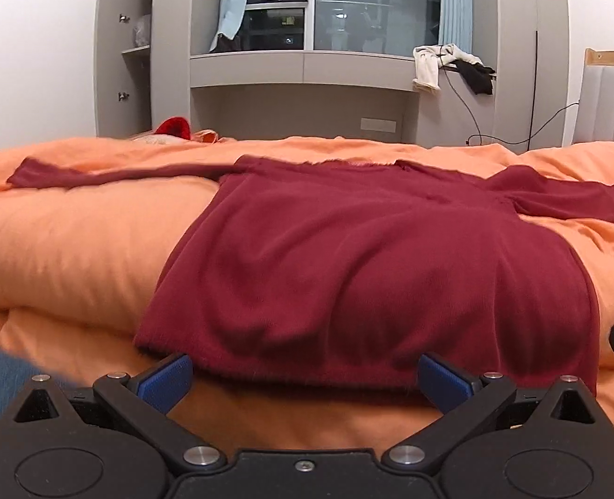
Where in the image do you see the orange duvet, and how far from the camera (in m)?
(67, 248), 0.27m
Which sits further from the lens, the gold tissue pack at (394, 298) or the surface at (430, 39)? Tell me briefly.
There isn't a gold tissue pack in this view.
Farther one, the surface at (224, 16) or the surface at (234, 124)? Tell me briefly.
Probably the surface at (234, 124).
